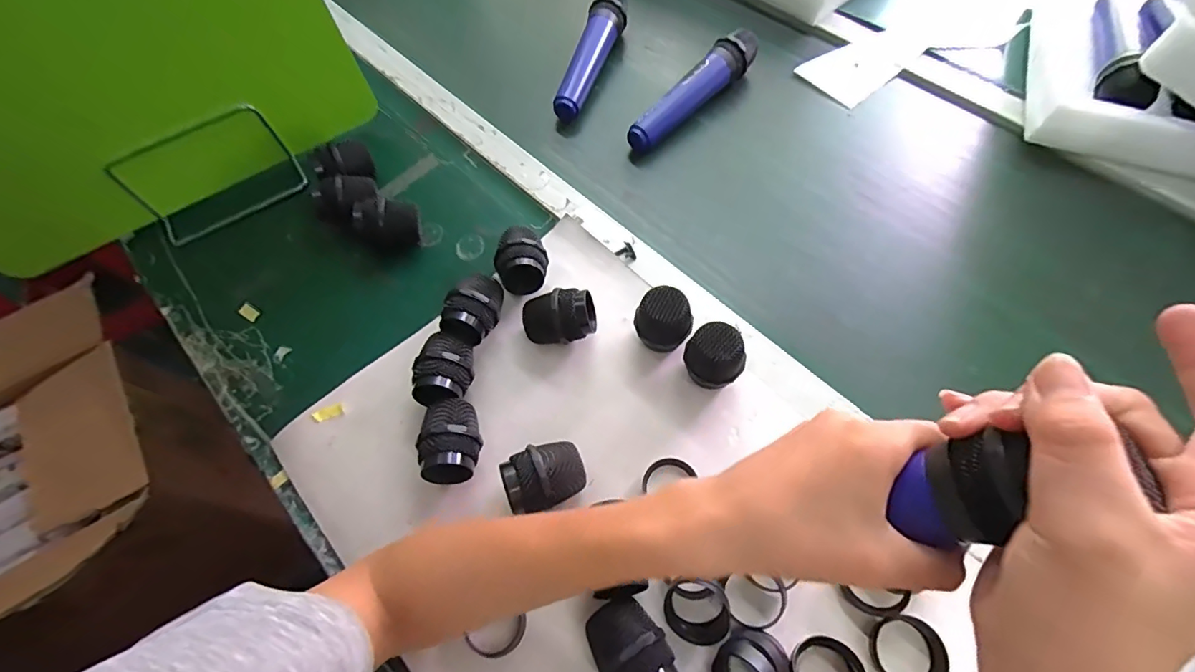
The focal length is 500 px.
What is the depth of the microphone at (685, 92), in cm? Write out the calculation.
Edge pixels: (633, 154), (754, 34)
Real size across the view ≈ 19.4 cm
Apparent size = sqrt((754 - 633)^2 + (154 - 34)^2) = 170 px
Distance from the camera = focal length * real size / apparent size = 500 * 19.4 / 170 = 57.1 cm
